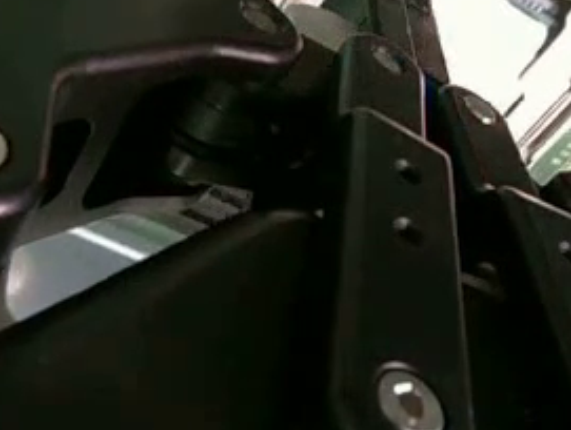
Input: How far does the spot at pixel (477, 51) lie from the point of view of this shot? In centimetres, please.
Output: 18.4
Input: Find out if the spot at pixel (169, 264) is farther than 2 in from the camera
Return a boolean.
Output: True
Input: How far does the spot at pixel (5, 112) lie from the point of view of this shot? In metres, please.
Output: 0.080
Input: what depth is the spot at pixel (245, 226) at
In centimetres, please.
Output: 9.1
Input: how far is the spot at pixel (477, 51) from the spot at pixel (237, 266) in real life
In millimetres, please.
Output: 118
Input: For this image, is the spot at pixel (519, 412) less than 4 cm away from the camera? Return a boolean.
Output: False
